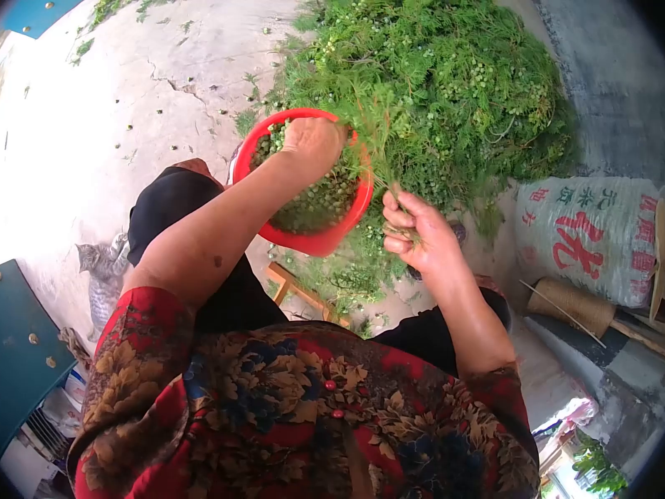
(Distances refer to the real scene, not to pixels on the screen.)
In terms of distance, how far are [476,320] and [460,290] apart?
0.050 m

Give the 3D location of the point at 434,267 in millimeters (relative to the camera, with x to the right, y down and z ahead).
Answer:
(127, 22, 302)

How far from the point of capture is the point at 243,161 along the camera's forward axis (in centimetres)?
46.9

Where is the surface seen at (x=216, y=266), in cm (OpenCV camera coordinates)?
(-11.5, 1.7, 23.5)

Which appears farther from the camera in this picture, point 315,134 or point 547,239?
point 547,239

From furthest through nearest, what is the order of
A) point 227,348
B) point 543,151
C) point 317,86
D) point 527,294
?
point 527,294 → point 543,151 → point 317,86 → point 227,348

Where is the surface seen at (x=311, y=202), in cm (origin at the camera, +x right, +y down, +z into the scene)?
(-4.2, -9.6, 51.6)

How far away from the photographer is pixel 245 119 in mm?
652

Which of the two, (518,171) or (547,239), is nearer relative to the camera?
(547,239)

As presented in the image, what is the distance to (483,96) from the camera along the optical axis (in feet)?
1.692

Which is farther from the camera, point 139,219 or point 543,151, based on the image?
point 543,151

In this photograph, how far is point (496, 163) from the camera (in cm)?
77.4

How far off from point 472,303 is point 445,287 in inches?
1.79

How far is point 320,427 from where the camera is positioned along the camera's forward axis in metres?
0.176

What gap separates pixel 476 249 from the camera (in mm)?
866

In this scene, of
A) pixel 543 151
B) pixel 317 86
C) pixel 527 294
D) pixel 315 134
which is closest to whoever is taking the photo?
pixel 315 134

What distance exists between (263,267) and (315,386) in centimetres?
57.1

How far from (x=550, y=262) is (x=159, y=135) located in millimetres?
1371

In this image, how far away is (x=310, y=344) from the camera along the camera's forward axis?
0.256m

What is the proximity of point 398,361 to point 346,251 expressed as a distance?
0.541 meters

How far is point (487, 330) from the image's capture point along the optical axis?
0.289m

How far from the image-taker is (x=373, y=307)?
33.17 inches

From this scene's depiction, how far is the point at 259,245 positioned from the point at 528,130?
0.932m
